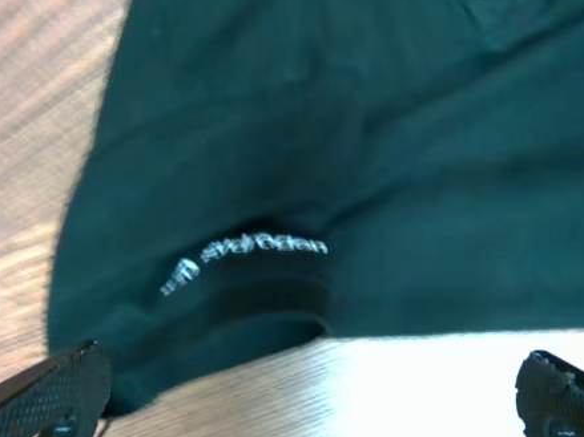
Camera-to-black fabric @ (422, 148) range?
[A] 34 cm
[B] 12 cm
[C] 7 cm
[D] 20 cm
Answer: [D]
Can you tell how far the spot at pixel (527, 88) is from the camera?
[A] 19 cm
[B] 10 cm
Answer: [A]
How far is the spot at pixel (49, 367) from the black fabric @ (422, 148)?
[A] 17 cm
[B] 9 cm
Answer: [A]
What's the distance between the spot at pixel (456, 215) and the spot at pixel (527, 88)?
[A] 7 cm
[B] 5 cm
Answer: [A]
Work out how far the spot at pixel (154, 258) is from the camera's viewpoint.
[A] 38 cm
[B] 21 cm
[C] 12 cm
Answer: [B]
